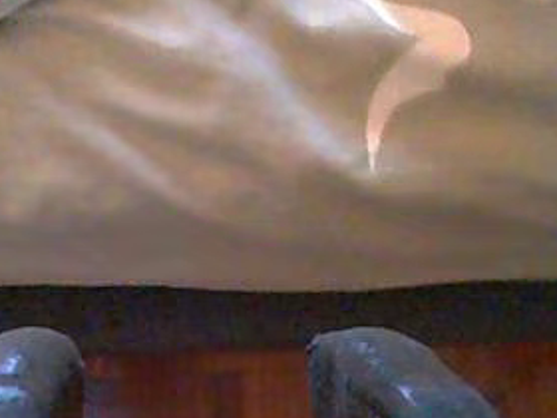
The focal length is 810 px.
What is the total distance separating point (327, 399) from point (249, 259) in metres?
0.231

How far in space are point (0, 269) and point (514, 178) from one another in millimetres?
202

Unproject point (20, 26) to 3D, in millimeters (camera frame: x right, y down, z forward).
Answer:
(-83, -58, 255)

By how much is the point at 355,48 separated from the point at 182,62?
57 millimetres

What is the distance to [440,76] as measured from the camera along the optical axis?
0.921ft

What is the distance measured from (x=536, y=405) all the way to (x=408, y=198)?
1.653ft

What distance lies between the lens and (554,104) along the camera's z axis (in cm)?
29.0

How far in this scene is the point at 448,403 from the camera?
0.242ft

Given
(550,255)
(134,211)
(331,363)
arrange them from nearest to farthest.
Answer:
(331,363), (134,211), (550,255)

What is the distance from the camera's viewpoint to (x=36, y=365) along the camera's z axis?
7.8 cm

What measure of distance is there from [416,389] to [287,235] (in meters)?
0.236

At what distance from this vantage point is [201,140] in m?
0.274

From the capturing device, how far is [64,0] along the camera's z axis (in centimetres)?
25.6

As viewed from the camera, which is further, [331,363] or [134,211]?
[134,211]

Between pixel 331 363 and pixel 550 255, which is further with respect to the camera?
pixel 550 255

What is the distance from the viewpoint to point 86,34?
0.259 metres

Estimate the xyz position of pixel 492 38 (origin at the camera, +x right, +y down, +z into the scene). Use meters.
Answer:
(0.069, -0.054, 0.279)

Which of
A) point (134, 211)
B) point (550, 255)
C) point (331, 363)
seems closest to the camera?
point (331, 363)

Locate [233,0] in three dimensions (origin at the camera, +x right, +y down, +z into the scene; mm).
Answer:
(-15, -66, 265)

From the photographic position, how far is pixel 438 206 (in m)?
0.305

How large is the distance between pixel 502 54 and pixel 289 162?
7.8cm

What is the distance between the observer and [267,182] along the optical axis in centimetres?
28.6
